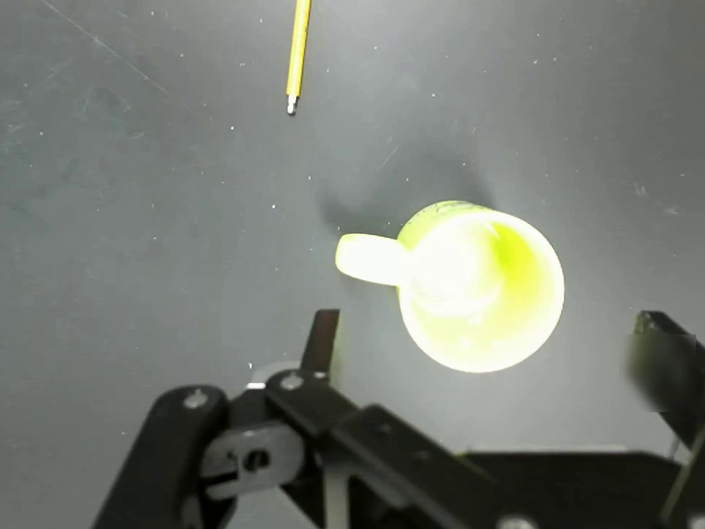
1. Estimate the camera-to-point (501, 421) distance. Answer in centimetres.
39.5 centimeters
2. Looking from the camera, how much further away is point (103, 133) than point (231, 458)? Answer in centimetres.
24.7 centimeters
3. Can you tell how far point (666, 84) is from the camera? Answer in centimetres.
34.8 centimeters
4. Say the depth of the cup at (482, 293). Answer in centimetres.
36.5 centimeters
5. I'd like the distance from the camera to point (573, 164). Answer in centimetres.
35.8 centimeters
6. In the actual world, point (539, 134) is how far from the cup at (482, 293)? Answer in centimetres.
11.4 centimeters
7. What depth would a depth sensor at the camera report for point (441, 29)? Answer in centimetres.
34.3 centimeters
